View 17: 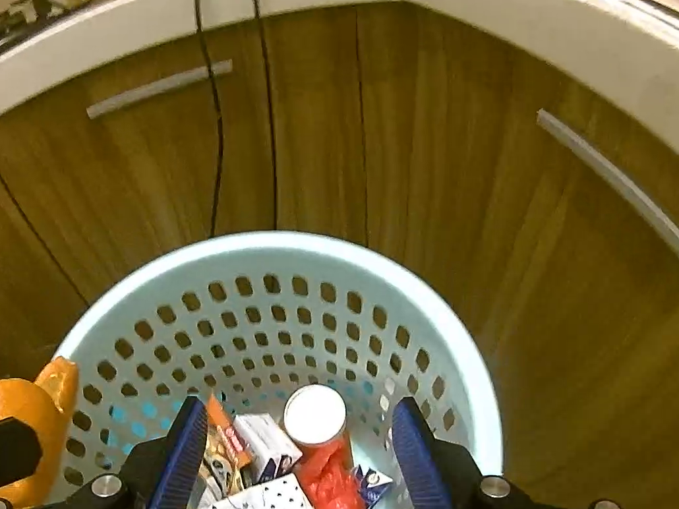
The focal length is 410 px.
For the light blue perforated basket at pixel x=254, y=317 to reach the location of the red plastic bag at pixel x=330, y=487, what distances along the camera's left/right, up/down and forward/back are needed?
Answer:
Right: 6.1 centimetres, then down: 14.1 centimetres, then back: 0.6 centimetres
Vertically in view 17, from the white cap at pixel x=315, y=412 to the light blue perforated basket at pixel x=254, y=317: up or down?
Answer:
Up
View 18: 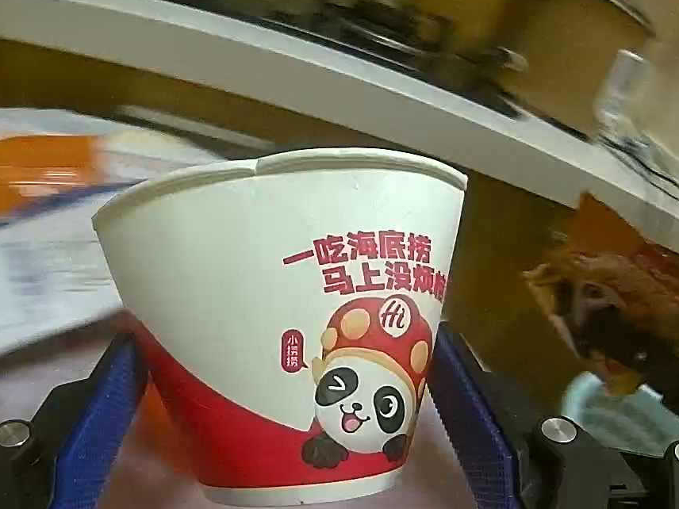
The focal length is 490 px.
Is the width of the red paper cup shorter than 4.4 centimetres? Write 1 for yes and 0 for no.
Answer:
0
